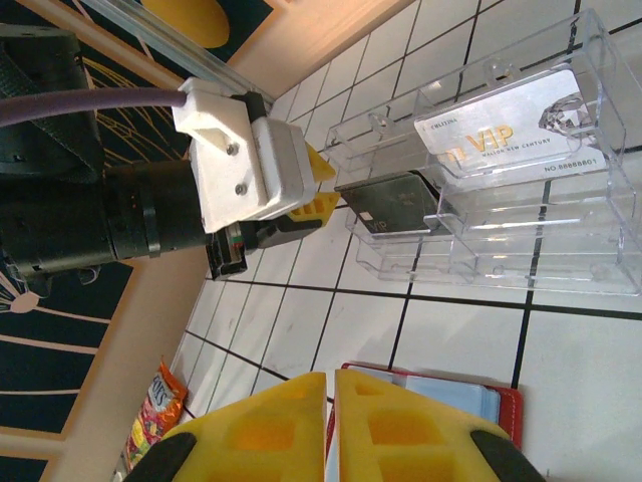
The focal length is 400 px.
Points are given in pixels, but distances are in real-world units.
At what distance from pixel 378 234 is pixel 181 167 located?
6.33 inches

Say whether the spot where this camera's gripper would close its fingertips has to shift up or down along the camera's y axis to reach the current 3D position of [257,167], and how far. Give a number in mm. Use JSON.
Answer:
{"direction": "up", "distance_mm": 70}

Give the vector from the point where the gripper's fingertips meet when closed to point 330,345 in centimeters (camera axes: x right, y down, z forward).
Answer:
(0.7, 6.2, 28.5)

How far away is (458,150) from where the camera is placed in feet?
0.752

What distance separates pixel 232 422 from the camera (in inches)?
2.66

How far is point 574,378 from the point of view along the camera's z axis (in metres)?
0.209

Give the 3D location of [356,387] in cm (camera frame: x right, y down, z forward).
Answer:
(0.7, 2.9, 8.0)

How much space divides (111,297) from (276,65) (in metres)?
0.544

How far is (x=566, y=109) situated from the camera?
0.181 meters

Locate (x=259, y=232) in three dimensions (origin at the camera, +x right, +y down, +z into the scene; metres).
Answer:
(-0.039, -0.008, 0.255)

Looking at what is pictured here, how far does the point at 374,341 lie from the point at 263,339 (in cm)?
19.0

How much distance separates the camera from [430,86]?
0.415m

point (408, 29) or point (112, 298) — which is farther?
point (112, 298)

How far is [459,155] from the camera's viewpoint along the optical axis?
0.759 ft

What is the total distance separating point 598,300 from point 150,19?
85.9 centimetres

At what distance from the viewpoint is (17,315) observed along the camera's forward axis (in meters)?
0.644

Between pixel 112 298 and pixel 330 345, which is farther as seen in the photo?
pixel 112 298

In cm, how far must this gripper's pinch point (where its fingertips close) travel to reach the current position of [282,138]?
12.6

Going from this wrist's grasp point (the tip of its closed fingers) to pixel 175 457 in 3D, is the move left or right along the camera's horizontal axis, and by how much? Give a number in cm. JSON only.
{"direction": "left", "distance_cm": 2.3}

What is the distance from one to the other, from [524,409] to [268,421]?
0.206m

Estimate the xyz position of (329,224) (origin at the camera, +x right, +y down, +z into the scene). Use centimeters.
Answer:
(1.0, -2.4, 46.6)

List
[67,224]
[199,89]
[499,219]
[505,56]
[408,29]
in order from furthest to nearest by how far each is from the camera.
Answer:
[408,29], [505,56], [499,219], [67,224], [199,89]

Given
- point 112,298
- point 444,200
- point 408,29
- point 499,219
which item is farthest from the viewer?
point 112,298

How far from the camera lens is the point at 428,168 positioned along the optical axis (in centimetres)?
24.7

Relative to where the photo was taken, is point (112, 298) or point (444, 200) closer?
point (444, 200)

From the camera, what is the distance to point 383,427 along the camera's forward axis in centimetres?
7.0

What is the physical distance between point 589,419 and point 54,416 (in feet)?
2.551
